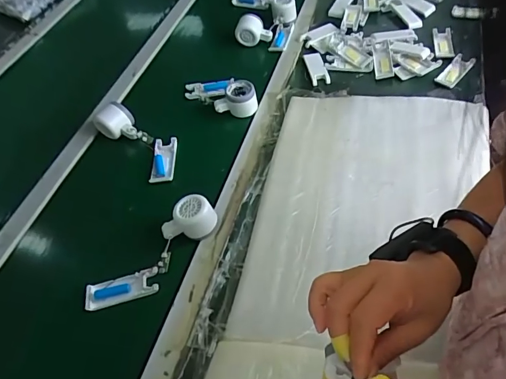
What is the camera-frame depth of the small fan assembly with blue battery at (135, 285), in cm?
60.9
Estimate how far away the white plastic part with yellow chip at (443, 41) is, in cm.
93.5
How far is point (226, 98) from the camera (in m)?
0.797
